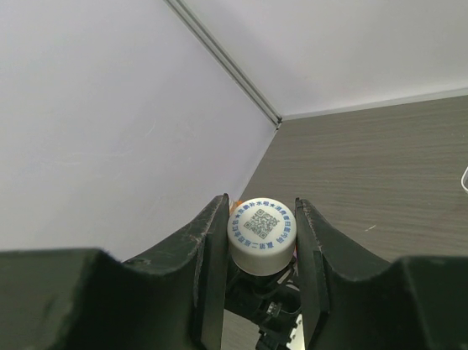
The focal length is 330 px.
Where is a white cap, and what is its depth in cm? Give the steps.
Position in the image: (262, 234)
Opposite edges: (262, 198), (262, 275)
Size in pixels = 275 - 198 = 77 px
True size ~ 3.2 cm
Depth = focal length * true size / size in pixels = 330 * 3.2 / 77 = 13.7 cm
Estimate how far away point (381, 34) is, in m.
0.693
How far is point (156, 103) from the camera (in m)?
0.850
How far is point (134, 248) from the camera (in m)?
0.814
